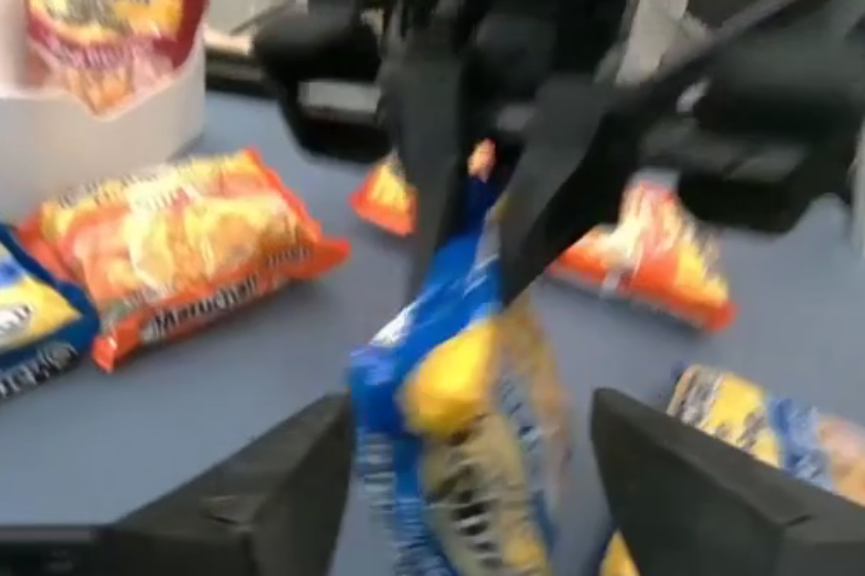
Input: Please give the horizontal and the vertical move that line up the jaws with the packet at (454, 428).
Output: 0.4 cm to the left and 0.3 cm down.
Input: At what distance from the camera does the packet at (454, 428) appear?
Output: 10.9 cm.
